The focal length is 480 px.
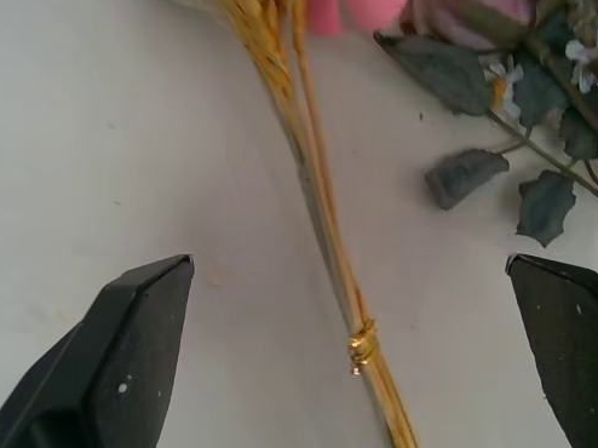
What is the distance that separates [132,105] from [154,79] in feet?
0.037

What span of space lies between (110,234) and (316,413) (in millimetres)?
85

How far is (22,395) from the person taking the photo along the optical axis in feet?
0.201

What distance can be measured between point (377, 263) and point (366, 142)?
1.61 inches

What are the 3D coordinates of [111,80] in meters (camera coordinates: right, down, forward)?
(-0.060, -0.046, 0.155)

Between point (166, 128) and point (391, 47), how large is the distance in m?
0.076

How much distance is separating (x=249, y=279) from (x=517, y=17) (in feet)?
0.366

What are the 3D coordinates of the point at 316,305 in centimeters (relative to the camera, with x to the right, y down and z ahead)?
(0.6, 2.6, 15.1)

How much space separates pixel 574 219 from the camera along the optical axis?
170 millimetres

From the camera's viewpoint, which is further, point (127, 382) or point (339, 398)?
point (339, 398)

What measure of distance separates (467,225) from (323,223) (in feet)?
0.167

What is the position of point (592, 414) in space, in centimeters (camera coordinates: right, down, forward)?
(4.7, 3.0, 7.4)

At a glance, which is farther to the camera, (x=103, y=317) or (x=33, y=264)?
(x=33, y=264)

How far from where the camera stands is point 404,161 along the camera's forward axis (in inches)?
6.42

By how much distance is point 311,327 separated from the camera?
5.89 inches

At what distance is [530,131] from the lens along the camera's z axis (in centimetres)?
15.8

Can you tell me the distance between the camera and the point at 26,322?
0.145 m

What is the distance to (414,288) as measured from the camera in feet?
0.509

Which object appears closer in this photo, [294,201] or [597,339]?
[597,339]

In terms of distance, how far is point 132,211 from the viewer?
15.1cm

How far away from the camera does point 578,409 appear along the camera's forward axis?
0.255ft
